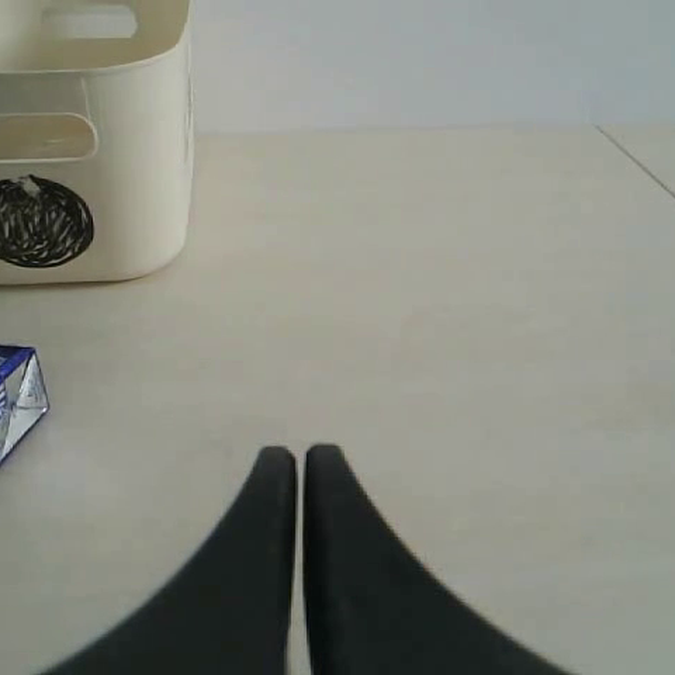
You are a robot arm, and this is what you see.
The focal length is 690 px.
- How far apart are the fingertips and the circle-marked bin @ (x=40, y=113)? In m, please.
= 0.327
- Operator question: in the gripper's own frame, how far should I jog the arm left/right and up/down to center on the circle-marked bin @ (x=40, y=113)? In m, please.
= 0.142 to the left, then 0.039 up
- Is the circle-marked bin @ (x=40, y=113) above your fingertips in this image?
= yes
